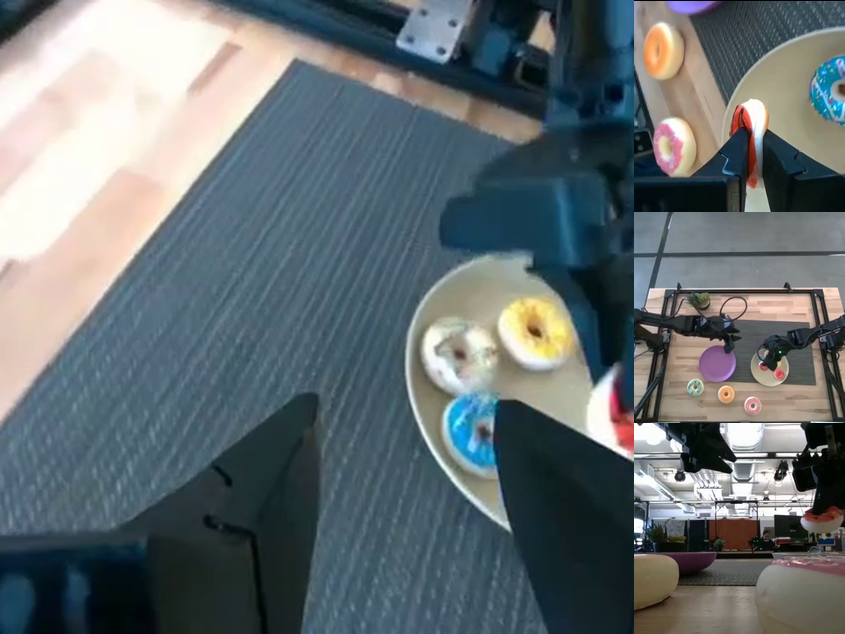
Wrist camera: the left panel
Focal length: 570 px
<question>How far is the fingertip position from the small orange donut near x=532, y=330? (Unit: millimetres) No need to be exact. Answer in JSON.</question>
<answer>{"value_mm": 294}</answer>
